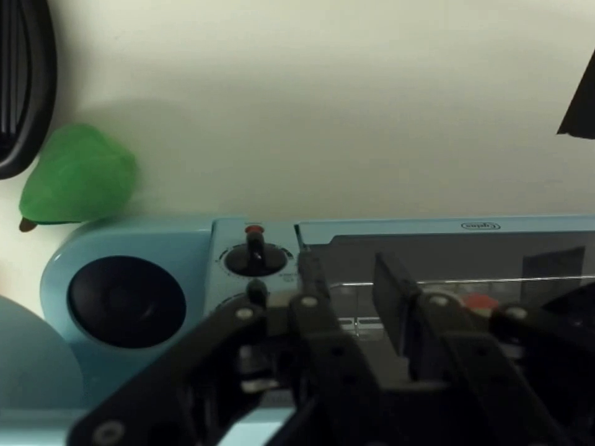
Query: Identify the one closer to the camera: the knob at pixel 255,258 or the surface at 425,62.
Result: knob at pixel 255,258
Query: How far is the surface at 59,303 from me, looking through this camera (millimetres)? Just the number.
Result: 325
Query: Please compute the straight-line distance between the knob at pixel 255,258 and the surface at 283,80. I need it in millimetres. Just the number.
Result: 130
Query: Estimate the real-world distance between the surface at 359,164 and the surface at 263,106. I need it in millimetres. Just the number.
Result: 84
